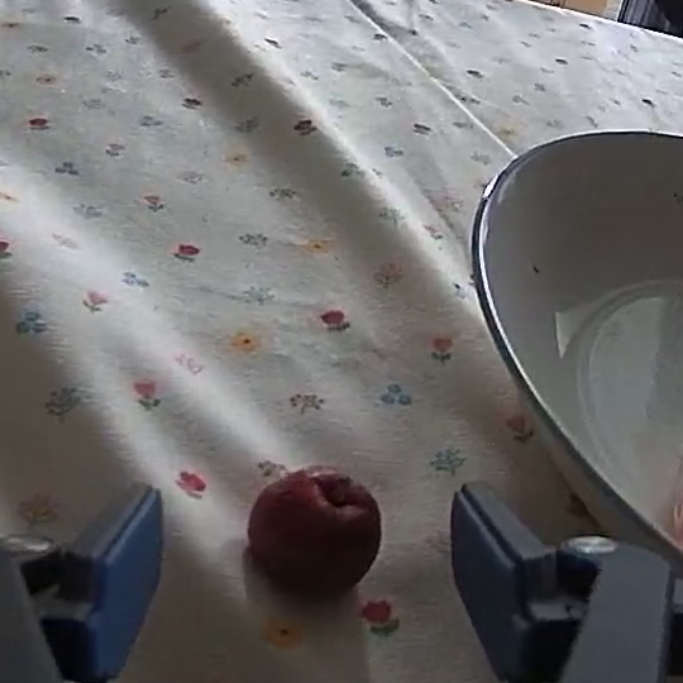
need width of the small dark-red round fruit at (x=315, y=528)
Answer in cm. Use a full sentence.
In reality, the small dark-red round fruit at (x=315, y=528) is 2.5 cm wide.
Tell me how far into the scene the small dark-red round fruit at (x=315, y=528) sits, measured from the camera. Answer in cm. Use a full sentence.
The small dark-red round fruit at (x=315, y=528) is at a depth of 16.8 cm.
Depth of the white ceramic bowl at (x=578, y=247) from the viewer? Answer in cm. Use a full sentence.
From the lens, the white ceramic bowl at (x=578, y=247) is about 25.9 cm away.
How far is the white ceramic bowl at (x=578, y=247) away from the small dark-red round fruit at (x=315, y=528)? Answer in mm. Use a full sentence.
The direct distance between the white ceramic bowl at (x=578, y=247) and the small dark-red round fruit at (x=315, y=528) works out to 129 mm.
